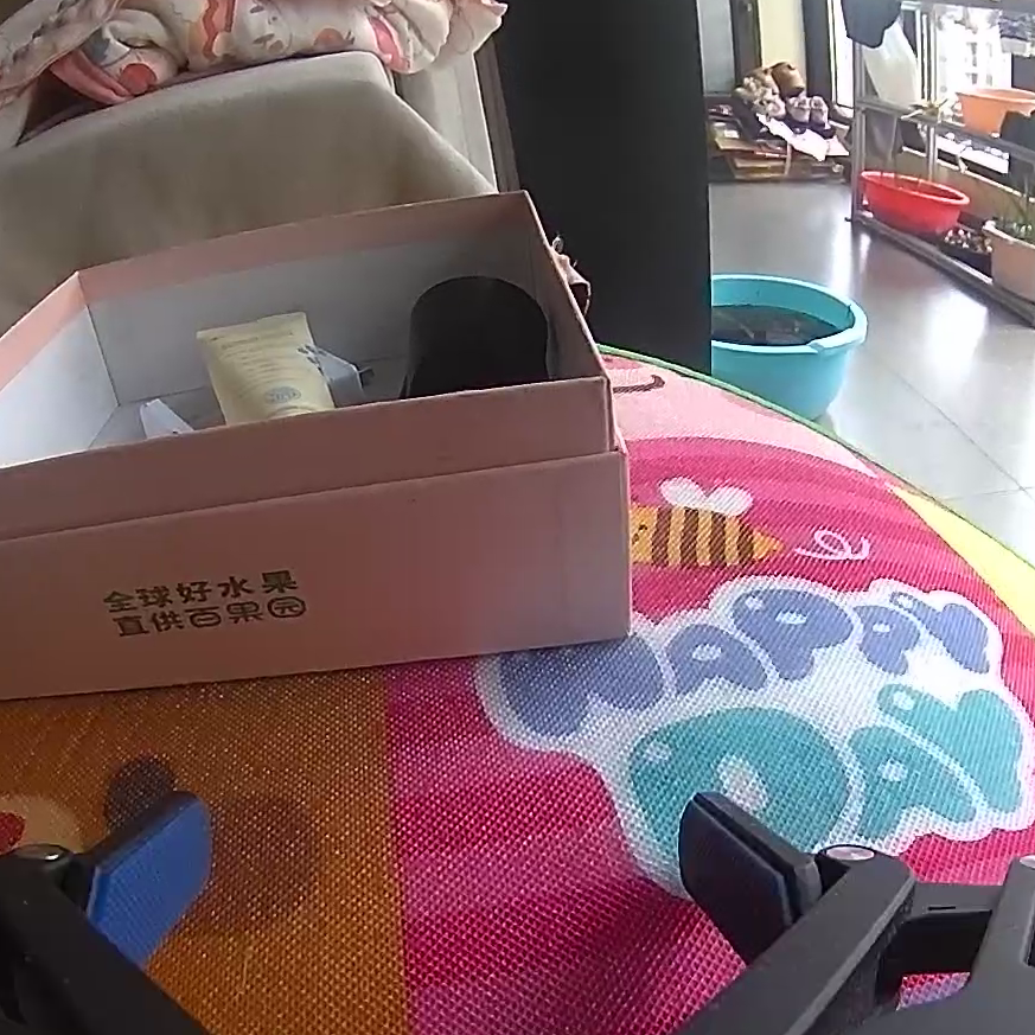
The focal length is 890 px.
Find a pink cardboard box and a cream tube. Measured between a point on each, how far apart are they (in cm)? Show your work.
Pink cardboard box: at (24, 551), depth: about 19.2 cm
Cream tube: at (261, 364), depth: about 30.3 cm
Gap in the image plane: about 8.0 cm
Depth gap = 30.3 - 19.2 = 11.1 cm
Total distance = sqrt(gap in the image plane^2 + depth gap^2) = sqrt(8.0^2 + 11.1^2) = 13.7 cm
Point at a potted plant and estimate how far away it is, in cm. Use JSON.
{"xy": [1011, 236], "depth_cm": 164.1}
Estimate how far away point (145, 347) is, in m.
0.355
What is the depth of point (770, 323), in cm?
140.3
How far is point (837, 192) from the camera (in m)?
2.552
